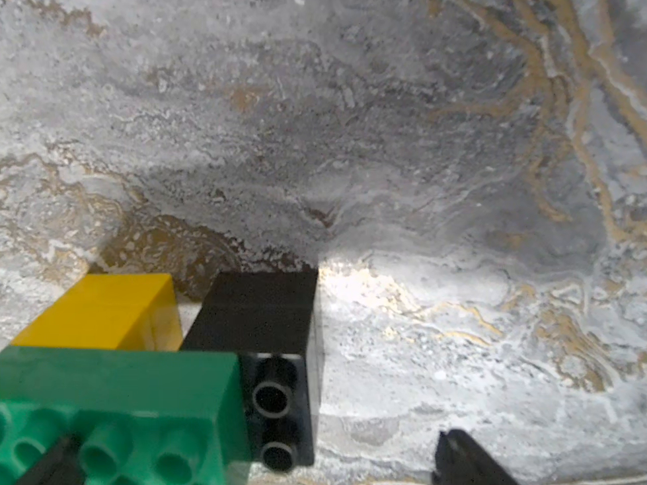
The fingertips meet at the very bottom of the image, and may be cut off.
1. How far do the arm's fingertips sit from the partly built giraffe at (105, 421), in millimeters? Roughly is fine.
35
